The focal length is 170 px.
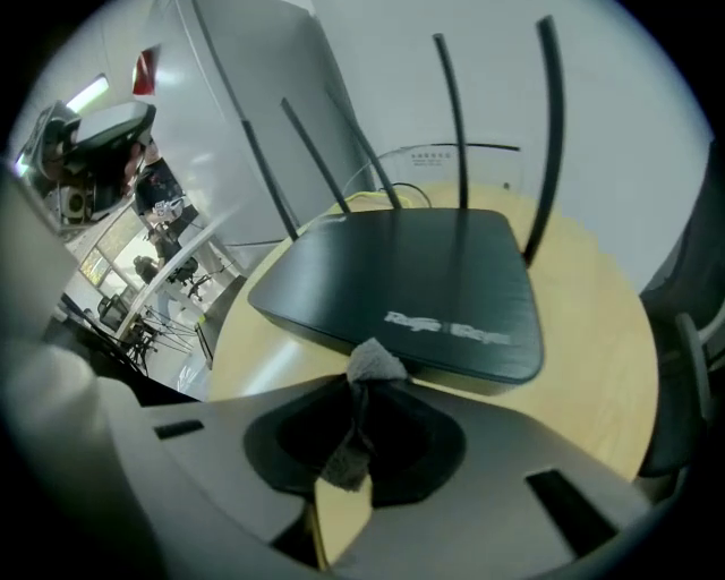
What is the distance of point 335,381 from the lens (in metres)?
0.09

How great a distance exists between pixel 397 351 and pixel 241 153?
0.45 meters

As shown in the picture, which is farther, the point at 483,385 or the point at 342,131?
the point at 342,131

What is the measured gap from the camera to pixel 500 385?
0.07 m

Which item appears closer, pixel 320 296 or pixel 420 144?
pixel 320 296

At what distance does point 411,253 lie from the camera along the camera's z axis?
141 millimetres

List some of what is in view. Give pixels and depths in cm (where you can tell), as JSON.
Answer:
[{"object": "black router", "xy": [419, 283], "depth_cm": 11.8}, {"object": "round wooden bench", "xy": [589, 340]}]

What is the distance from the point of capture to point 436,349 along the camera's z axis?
0.282ft

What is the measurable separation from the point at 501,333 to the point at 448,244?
8.6cm

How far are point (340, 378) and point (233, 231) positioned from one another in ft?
2.27

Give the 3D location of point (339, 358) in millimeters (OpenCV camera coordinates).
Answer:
(-19, 62, 145)

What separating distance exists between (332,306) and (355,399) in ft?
0.22

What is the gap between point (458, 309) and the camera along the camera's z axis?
96 mm

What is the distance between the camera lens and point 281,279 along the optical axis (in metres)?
0.17

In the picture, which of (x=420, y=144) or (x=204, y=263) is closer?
(x=420, y=144)

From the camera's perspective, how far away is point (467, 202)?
0.557 feet

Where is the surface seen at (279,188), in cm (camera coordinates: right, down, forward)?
(-20.7, -25.4, 37.4)

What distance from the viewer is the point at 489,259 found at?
0.11 meters
